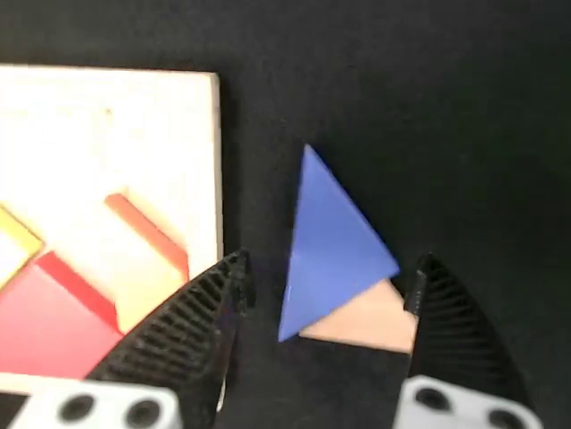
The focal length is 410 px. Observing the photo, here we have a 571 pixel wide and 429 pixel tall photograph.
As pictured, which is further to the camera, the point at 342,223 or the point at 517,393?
the point at 342,223

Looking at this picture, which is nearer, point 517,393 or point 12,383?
point 517,393

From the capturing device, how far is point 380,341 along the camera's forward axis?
0.136 m

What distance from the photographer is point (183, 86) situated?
10.9 centimetres

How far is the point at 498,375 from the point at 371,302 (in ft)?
0.165

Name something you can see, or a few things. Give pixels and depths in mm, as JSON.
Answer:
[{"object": "dark blue triangle", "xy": [333, 237], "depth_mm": 123}]

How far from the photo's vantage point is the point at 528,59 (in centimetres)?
10.9

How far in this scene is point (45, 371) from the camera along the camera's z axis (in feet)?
0.490

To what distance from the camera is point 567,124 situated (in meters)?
0.114

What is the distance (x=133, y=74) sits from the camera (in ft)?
0.357

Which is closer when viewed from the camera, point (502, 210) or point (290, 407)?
point (502, 210)

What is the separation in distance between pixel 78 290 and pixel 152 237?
0.117 feet

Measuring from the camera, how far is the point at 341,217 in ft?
0.395

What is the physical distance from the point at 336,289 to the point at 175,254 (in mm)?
52

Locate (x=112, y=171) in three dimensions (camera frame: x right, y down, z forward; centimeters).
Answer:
(-5.3, -1.3, 12.5)

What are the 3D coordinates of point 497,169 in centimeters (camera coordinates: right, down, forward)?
(6.2, -1.3, 12.0)

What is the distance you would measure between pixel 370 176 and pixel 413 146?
0.58 inches

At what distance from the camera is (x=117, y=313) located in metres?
0.138
